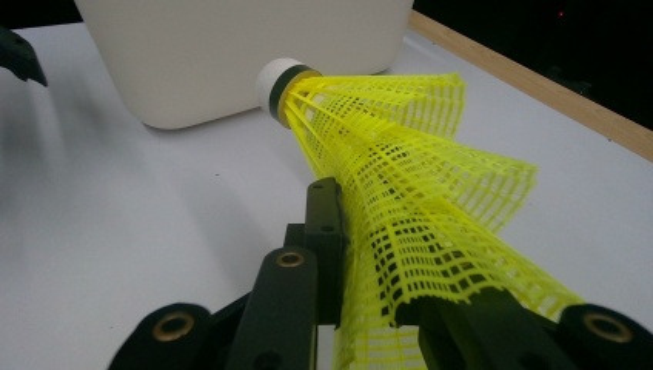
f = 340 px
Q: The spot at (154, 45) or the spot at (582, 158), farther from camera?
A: The spot at (582, 158).
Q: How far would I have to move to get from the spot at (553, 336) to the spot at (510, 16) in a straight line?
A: 143 cm.
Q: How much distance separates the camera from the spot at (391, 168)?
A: 9 cm.
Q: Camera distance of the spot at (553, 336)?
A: 6 cm.
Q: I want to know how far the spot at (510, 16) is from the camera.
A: 118 cm.
